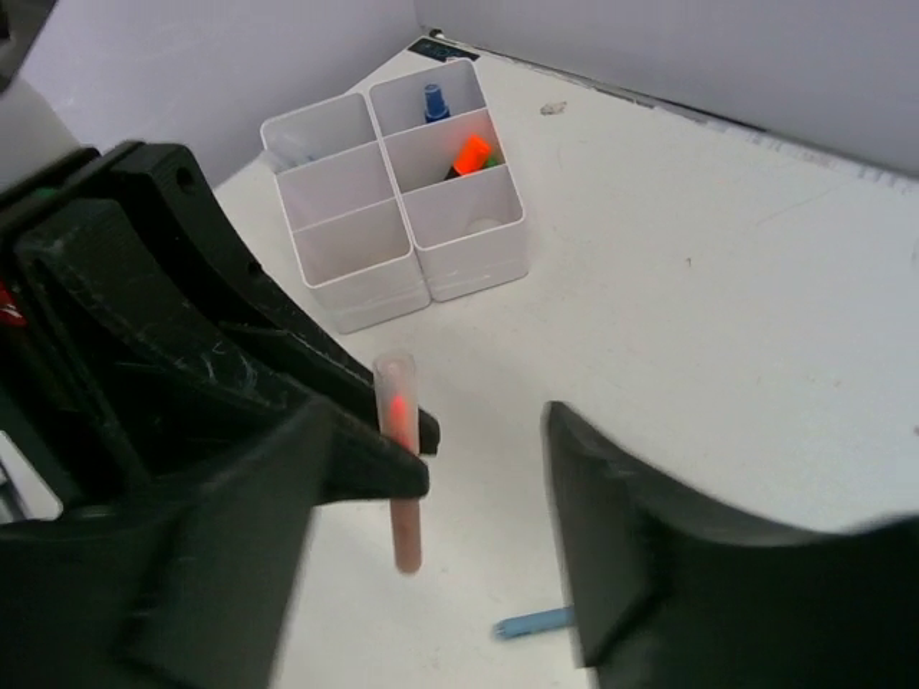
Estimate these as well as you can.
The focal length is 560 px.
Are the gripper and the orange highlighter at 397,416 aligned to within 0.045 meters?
yep
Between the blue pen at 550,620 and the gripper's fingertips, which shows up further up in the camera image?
the gripper's fingertips
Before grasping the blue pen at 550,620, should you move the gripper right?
yep
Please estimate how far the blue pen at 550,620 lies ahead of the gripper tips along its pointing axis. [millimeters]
10 millimeters
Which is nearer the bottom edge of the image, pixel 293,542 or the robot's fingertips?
pixel 293,542
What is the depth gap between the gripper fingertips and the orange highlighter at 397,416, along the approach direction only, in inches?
0.4 inches
